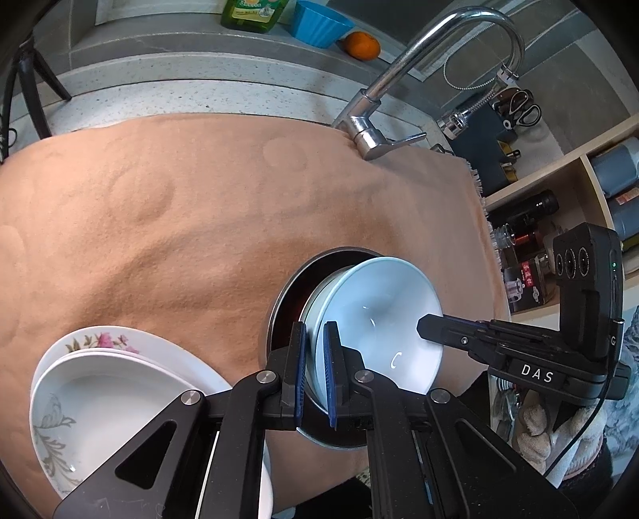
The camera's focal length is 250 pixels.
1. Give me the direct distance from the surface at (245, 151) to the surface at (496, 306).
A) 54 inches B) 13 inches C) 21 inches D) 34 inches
C
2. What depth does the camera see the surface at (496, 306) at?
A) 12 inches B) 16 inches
B
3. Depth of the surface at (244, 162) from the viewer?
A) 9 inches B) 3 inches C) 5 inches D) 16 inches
A
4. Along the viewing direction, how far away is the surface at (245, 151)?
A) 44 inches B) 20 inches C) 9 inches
C
